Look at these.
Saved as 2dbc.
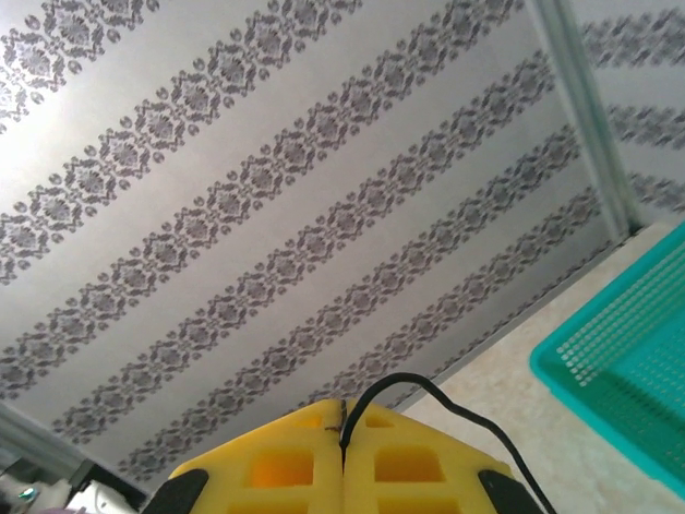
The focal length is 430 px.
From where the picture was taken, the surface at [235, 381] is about seventy-four centimetres away.
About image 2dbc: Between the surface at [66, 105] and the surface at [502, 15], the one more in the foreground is the surface at [66, 105].
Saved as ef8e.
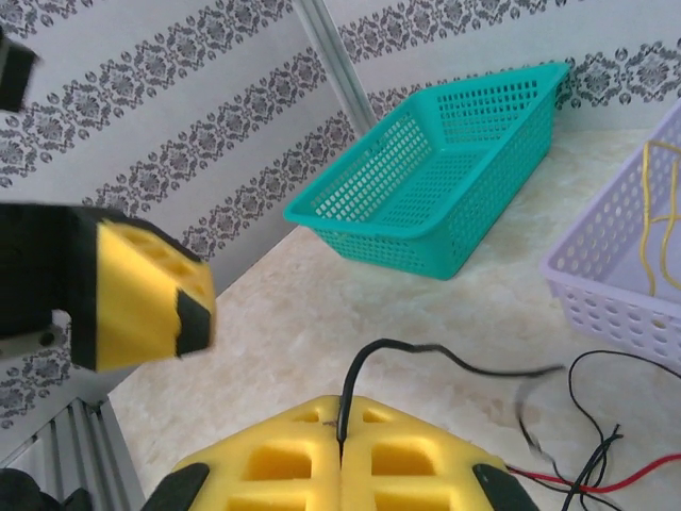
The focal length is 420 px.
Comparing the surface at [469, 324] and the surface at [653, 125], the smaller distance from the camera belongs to the surface at [469, 324].
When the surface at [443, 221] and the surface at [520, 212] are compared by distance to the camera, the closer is the surface at [443, 221].
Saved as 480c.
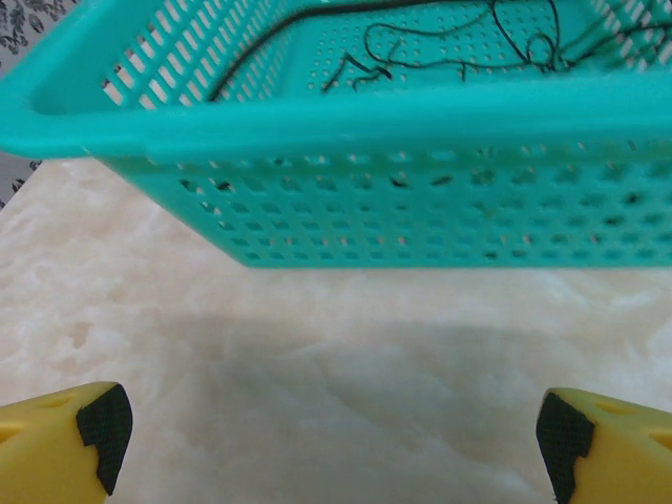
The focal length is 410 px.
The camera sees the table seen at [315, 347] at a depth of seventeen centimetres.
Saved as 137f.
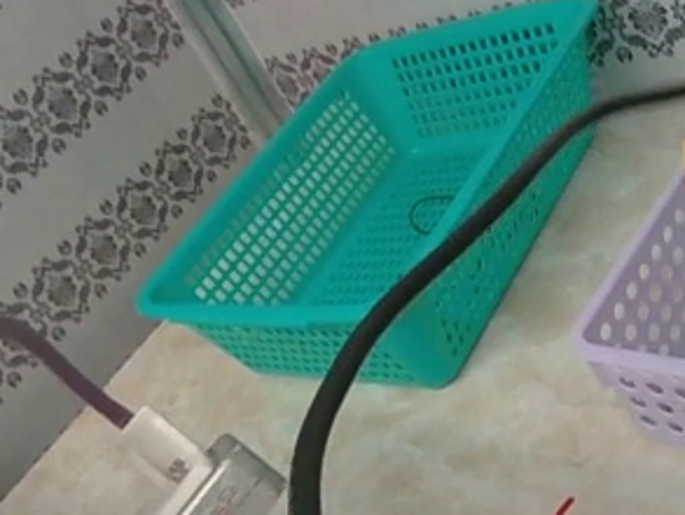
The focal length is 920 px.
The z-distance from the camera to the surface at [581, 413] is fifty-two centimetres.
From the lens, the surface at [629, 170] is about sixty-eight centimetres away.
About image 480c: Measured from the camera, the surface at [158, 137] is nine centimetres away.
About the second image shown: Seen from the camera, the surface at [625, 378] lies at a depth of thirty-one centimetres.
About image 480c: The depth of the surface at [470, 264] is seventeen centimetres.
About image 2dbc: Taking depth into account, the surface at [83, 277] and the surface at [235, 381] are twenty-nine centimetres apart.
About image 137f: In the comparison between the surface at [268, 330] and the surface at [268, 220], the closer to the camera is the surface at [268, 330].
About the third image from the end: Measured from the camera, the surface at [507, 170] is forty-eight centimetres away.
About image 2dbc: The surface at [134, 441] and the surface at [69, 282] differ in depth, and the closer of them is the surface at [69, 282].
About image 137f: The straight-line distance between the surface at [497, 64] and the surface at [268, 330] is thirty-two centimetres.
